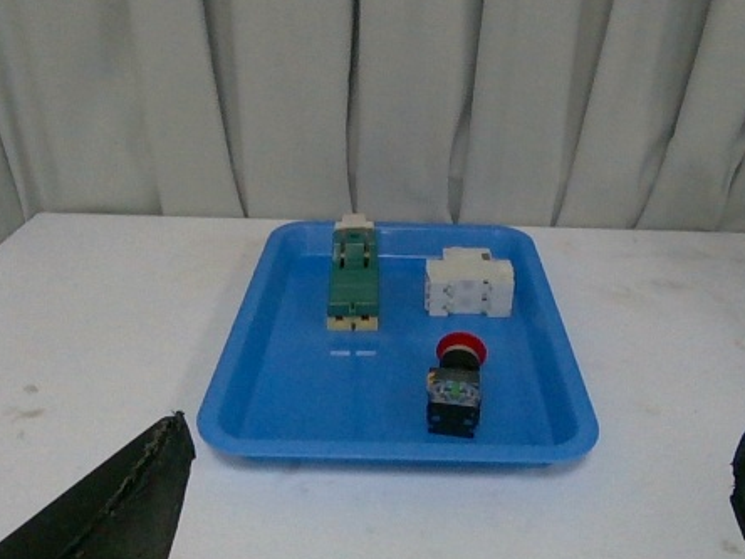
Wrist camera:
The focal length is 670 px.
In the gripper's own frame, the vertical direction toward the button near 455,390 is down.
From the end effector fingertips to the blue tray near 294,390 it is 42.6 centimeters.
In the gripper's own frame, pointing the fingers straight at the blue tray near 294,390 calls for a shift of 8.3 centimeters to the left and 26.0 centimeters down.
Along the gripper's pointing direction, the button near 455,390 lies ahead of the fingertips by 28.6 centimeters.
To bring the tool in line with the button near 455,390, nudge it right.
